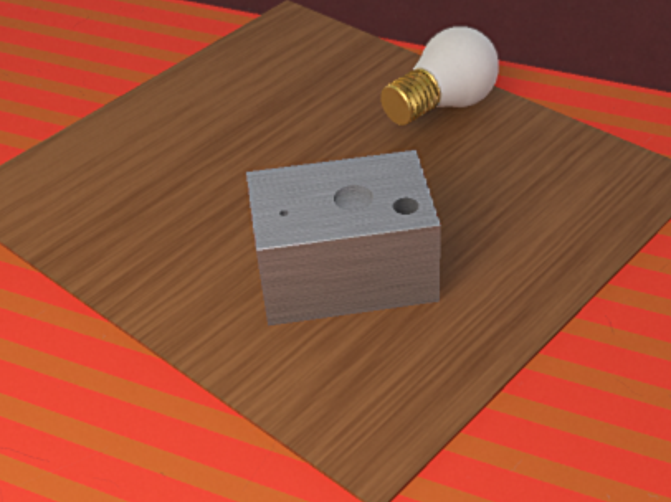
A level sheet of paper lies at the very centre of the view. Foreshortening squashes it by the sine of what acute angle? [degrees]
42
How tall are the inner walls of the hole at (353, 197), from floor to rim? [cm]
0.4
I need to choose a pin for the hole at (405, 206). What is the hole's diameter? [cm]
1.3
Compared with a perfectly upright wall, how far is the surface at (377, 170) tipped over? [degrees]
90
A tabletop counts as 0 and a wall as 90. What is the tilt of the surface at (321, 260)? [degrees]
90
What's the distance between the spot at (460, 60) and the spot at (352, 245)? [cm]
17.7
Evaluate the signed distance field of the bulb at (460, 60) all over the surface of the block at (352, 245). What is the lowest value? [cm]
7.1
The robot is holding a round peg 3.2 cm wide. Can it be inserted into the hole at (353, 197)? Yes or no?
No.
